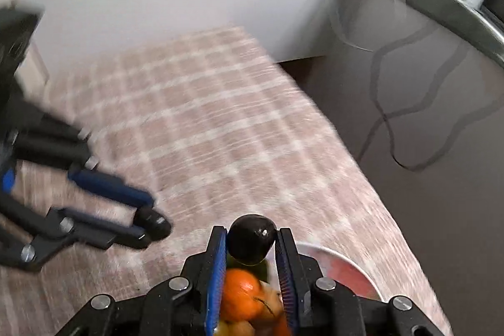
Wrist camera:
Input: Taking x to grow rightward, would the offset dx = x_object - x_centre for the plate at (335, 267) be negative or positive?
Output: positive
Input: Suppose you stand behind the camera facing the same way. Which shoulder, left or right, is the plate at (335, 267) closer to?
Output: right
